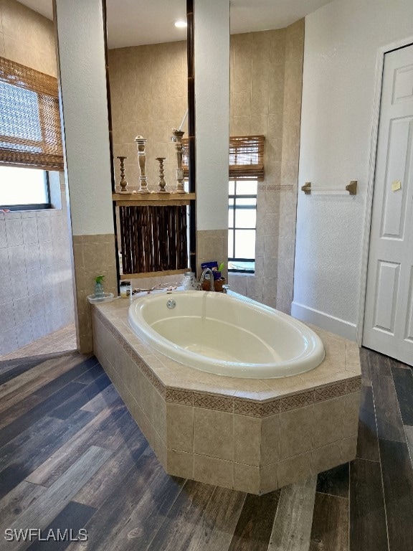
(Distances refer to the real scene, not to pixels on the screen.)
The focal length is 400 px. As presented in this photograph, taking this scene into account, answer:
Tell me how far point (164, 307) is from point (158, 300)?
0.07m

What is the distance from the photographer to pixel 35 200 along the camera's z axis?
156 inches

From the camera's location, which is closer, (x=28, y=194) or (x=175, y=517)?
(x=175, y=517)

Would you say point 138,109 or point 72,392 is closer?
point 72,392

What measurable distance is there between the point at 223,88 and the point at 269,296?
6.76 ft

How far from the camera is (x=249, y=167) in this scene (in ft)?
13.1

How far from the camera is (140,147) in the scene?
3.08 meters

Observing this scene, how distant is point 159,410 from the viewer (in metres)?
1.84

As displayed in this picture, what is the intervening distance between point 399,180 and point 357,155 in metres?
0.44

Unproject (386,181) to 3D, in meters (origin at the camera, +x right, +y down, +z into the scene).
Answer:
(1.35, -0.70, 2.99)

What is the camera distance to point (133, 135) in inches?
165

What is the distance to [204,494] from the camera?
5.59 feet

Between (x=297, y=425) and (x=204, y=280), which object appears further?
(x=204, y=280)

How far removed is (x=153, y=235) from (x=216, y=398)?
1887 mm

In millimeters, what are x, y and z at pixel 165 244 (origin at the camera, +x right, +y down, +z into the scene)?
(-345, -261, 3348)

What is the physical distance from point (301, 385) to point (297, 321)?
2.19ft

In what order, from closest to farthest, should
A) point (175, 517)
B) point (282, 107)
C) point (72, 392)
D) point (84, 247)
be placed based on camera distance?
point (175, 517), point (72, 392), point (84, 247), point (282, 107)

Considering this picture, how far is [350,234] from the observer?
330 cm

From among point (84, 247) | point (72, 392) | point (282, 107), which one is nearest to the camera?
point (72, 392)

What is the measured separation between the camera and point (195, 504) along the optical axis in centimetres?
166

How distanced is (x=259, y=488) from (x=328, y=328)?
7.07 ft

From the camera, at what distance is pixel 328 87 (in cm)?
337

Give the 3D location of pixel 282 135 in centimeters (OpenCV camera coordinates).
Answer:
(74, -136, 390)
